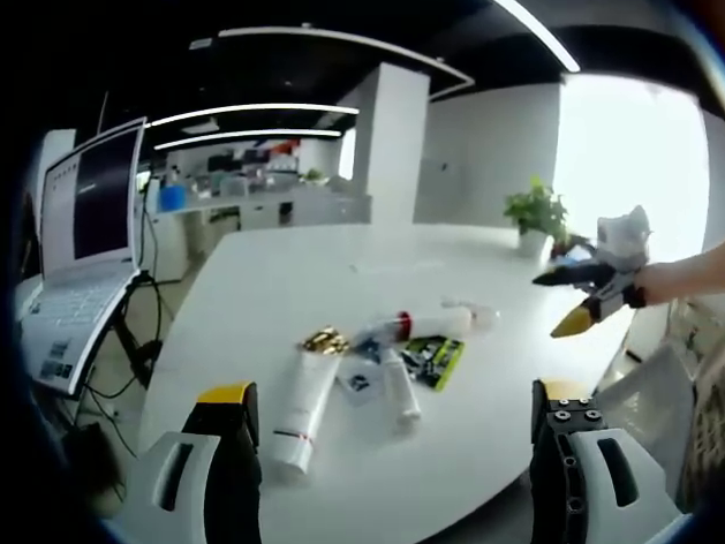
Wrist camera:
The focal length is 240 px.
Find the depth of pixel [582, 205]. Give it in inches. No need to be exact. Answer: 60 in
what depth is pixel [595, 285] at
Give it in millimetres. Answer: 216 mm
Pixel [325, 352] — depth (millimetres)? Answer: 341 mm
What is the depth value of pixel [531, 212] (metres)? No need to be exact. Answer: 0.87 m
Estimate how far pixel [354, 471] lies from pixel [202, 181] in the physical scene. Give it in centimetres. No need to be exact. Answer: 554 cm
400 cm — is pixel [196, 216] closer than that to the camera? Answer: yes
